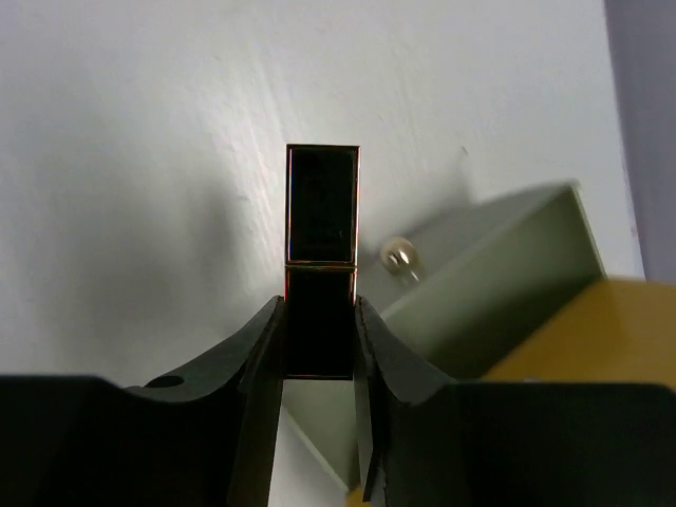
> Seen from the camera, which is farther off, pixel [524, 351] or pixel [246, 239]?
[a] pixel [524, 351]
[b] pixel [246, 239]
b
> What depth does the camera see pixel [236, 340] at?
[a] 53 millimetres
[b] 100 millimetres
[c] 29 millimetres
b
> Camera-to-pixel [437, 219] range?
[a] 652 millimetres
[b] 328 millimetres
b
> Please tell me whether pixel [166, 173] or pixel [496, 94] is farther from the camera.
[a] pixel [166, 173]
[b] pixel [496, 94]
b
